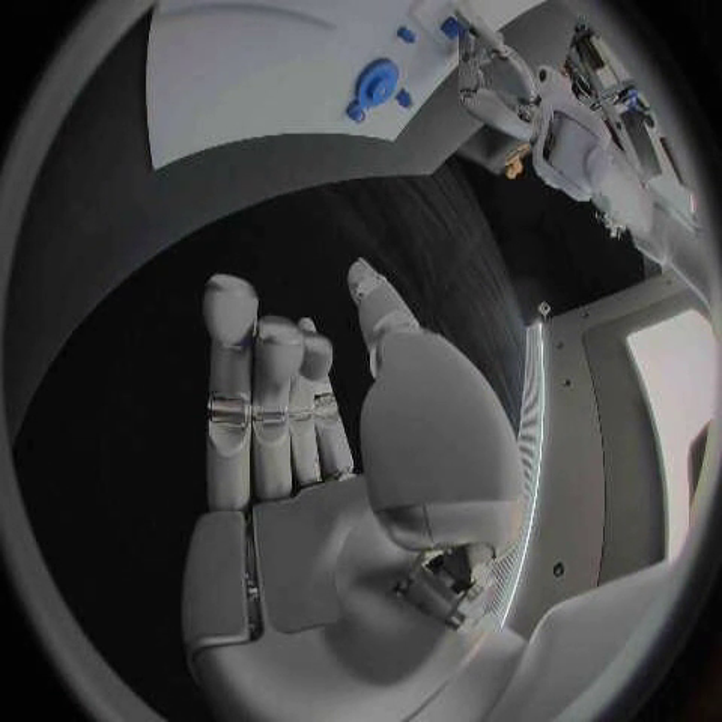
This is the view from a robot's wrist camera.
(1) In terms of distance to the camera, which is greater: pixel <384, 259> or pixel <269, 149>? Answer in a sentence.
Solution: When pixel <384, 259> and pixel <269, 149> are compared by camera distance, the farther is pixel <384, 259>.
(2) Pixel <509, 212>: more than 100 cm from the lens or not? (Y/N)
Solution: Y
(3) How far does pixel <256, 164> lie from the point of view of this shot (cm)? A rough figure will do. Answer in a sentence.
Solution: Relative to the camera, pixel <256, 164> sits at a depth of 19 cm.
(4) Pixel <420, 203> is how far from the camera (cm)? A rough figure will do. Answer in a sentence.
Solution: Measured from the camera, pixel <420, 203> is 115 cm away.
